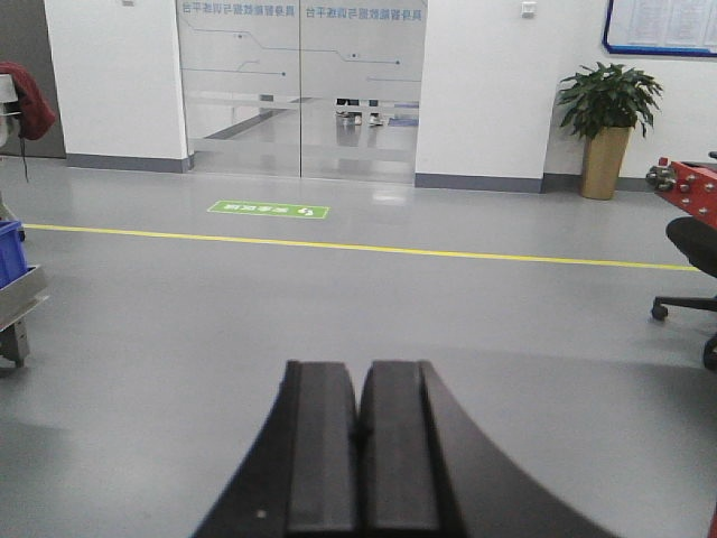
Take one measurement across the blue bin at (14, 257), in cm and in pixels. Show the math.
True span ≈ 15.8 cm
Edges: (14, 221), (14, 279)
Apparent span = 279 - 221 = 58 px
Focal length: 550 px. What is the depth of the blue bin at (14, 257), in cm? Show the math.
Distance = focal length · true span / apparent span = 550 · 15.8 / 58 = 149.8 cm
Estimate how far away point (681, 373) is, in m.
1.864
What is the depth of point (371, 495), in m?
0.077
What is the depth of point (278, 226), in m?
3.199
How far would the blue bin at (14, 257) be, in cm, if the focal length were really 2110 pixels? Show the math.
Distance = focal length · true span / apparent span = 2110 · 15.8 / 58 = 574.8 cm
